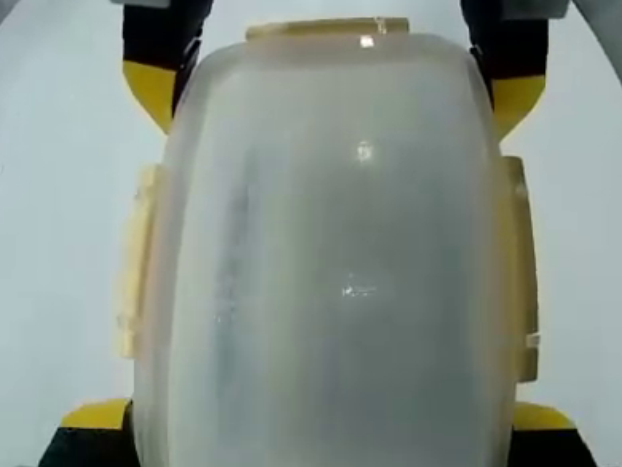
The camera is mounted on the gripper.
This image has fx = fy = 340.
* **the spot at (136, 179) depth:** 19.3 cm
* **d(the spot at (515, 145), the spot at (602, 383)):** 14.1 cm
* **the spot at (51, 303) camera distance:** 18.2 cm
* **3D distance between the spot at (182, 70) and the spot at (51, 303):** 18.7 cm
* **the spot at (182, 70) range from camera:** 10.8 cm
